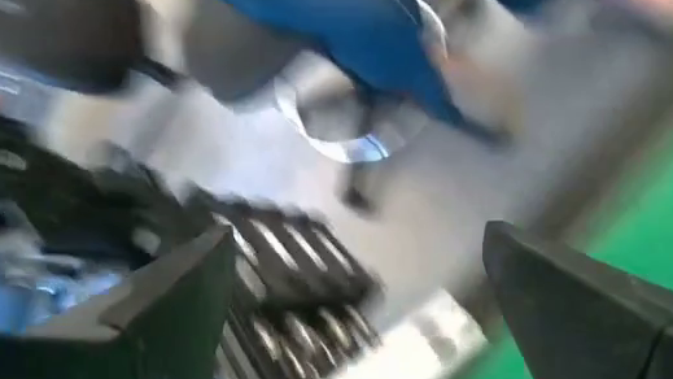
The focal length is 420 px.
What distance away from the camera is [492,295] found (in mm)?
192

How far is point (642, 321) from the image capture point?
0.06 m

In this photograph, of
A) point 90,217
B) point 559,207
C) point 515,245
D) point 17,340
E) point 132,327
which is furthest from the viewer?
point 90,217

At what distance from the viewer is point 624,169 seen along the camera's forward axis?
174mm

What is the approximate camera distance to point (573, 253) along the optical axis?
8.6cm

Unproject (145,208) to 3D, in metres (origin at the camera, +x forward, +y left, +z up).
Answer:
(0.296, 0.137, -0.013)

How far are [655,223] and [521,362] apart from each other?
0.07 meters

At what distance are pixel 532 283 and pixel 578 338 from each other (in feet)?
0.05

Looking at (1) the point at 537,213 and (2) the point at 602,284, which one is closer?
(2) the point at 602,284

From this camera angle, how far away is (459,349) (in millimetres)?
192

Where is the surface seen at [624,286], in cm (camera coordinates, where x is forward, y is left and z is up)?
(7.2, -4.8, -1.6)

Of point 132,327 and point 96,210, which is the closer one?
point 132,327

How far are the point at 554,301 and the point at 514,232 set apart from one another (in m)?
0.02

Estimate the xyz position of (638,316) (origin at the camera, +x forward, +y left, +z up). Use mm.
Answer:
(65, -45, -19)

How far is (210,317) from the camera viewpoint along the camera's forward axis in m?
0.09

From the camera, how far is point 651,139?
171 mm

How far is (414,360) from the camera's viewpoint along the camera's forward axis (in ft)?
0.63

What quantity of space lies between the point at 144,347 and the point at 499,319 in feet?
0.54

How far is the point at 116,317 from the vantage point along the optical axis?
0.194 ft

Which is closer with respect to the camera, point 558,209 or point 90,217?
point 558,209

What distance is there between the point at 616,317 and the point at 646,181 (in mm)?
129

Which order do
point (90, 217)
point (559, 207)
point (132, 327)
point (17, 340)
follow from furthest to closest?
point (90, 217)
point (559, 207)
point (132, 327)
point (17, 340)

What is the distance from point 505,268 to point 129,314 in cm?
7.8
